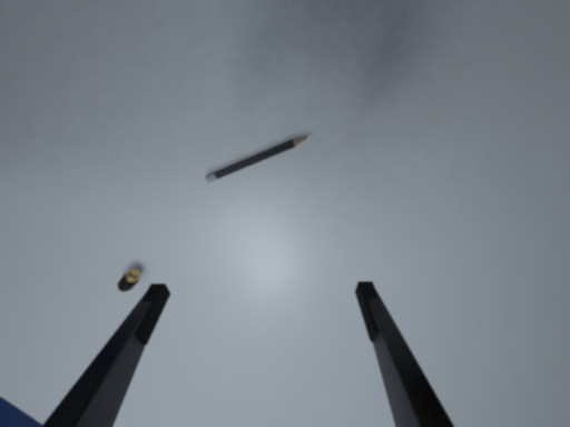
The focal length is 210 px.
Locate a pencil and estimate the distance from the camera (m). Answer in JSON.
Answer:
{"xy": [255, 159], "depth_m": 0.244}

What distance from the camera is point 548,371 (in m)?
0.323

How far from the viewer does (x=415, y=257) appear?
27.9cm

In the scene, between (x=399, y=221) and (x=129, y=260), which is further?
(x=129, y=260)

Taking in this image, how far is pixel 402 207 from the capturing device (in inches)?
10.23

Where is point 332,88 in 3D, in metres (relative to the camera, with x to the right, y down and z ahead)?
(0.050, -0.132, 0.226)

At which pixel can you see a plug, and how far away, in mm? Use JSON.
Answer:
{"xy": [129, 280], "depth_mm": 293}

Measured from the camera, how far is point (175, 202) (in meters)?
0.274

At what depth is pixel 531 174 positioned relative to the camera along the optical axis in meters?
0.240

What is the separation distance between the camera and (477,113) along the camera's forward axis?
8.87 inches

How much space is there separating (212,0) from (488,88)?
0.290m

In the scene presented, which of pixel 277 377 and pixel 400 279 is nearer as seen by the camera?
pixel 400 279

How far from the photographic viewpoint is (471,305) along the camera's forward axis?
29.6 centimetres

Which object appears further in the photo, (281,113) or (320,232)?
(320,232)

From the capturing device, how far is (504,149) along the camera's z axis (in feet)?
0.768

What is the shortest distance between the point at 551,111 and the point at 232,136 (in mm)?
338

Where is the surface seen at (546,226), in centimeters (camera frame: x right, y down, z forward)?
(31.4, 1.5, 25.7)

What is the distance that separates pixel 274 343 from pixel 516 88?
0.432 metres

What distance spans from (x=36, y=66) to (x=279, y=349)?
474 mm
